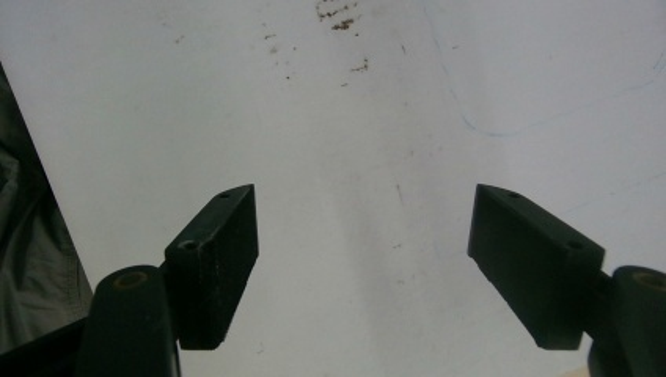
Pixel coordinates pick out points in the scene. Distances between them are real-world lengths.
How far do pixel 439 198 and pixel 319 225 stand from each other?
0.09 meters

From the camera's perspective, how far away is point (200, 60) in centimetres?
24.4

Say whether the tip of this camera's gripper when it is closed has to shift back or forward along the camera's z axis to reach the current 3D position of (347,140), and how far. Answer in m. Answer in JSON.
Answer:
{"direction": "forward", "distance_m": 0.139}

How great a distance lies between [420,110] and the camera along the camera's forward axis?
0.830 ft

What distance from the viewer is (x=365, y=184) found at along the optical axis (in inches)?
9.95

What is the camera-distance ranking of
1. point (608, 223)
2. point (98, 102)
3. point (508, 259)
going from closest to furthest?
point (508, 259), point (98, 102), point (608, 223)

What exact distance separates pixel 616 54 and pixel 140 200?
37.2cm

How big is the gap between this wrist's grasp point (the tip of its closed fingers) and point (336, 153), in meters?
0.14

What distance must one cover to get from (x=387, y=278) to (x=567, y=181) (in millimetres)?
158

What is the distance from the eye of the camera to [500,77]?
0.26 metres

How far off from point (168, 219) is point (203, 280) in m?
0.20

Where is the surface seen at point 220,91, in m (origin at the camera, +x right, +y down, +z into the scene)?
(-0.080, -0.069, 0.245)

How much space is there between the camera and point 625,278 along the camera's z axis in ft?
0.21

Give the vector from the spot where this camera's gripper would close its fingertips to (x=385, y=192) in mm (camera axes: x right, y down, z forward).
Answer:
(31, -3, 141)

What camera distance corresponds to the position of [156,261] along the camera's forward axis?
247 mm

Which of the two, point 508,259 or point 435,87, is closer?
point 508,259

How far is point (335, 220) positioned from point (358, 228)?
18 millimetres

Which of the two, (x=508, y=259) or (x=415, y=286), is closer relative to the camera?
(x=508, y=259)

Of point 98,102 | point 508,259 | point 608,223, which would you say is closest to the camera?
point 508,259

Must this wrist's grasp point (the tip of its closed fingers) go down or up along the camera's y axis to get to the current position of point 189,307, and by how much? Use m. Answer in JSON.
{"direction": "down", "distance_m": 0.018}

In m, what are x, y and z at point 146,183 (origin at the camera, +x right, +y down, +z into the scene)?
(-0.134, -0.004, 0.245)

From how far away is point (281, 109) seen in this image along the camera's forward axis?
0.813 ft

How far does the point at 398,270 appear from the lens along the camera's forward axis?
0.840ft

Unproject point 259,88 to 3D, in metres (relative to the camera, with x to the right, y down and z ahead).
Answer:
(-0.052, -0.072, 0.247)

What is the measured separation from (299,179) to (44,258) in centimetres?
22.6

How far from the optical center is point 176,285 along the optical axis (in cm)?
6.9

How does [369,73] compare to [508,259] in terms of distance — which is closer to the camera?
[508,259]
